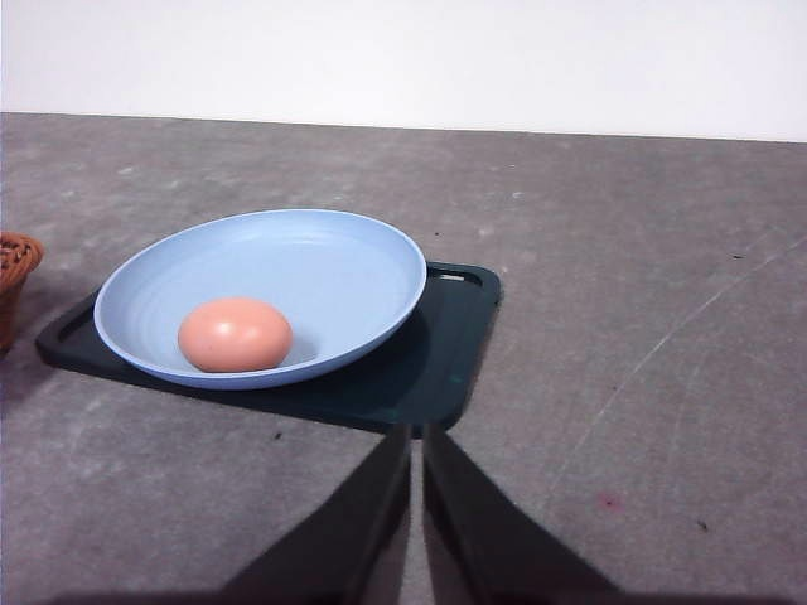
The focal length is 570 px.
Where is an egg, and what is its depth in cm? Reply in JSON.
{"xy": [236, 333], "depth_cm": 28.8}
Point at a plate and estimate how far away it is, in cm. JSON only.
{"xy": [359, 271], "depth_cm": 39.8}
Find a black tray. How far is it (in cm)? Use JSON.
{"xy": [441, 358], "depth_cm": 32.7}
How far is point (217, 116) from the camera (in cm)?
77.9
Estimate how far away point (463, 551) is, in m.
0.073
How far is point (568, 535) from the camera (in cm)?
23.5
